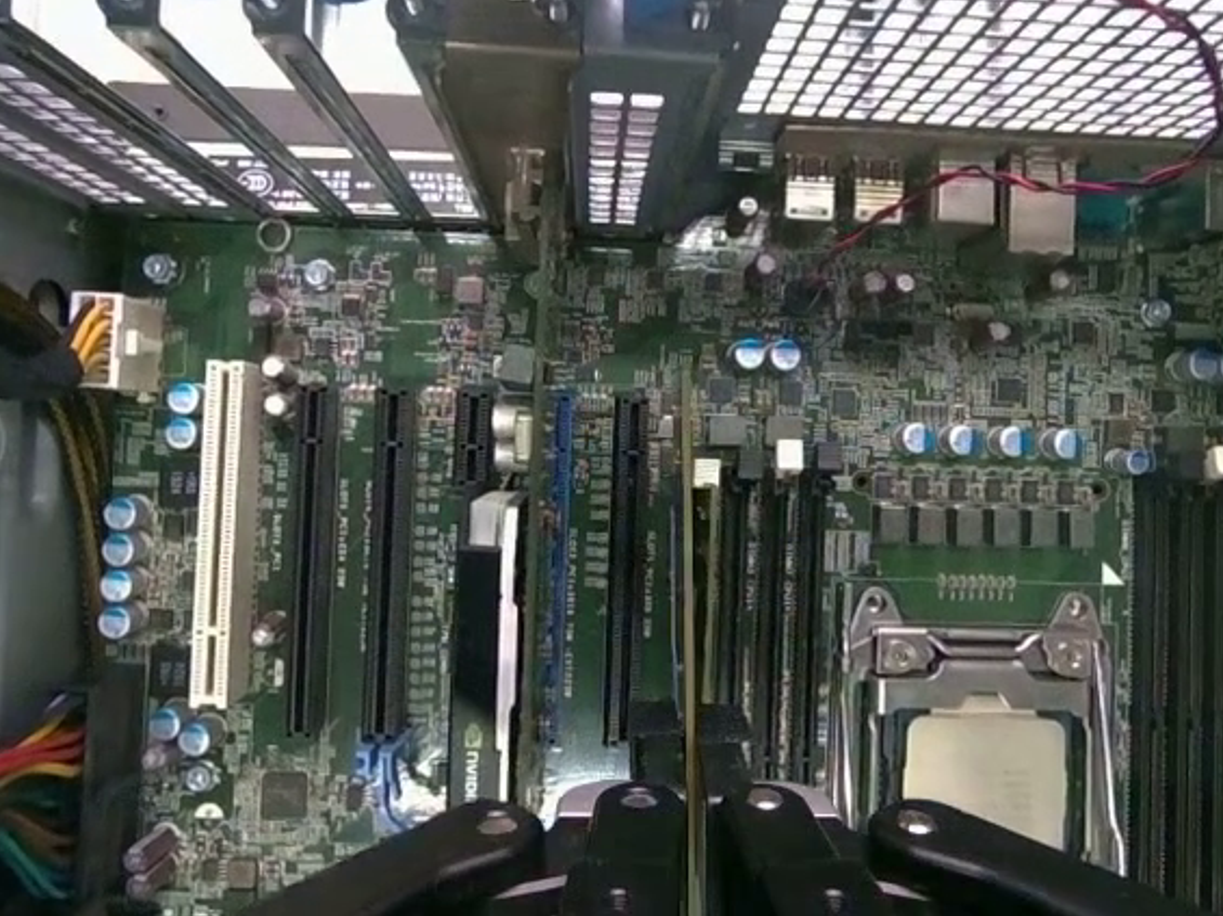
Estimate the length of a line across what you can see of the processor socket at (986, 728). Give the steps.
Actual size ≈ 7.6 cm
Opposite edges: (831, 724), (1112, 733)
Size in the image = √((1112 - 831)² + (733 - 724)²) = 281 px
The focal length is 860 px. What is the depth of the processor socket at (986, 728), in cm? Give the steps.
Depth = focal length · actual size / size in the image = 860 · 7.6 / 281 = 23.3 cm
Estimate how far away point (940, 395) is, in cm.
23.4
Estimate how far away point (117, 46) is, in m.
0.131
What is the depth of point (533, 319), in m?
0.230
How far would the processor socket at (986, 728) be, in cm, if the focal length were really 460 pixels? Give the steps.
Depth = focal length · actual size / size in the image = 460 · 7.6 / 281 = 12.4 cm
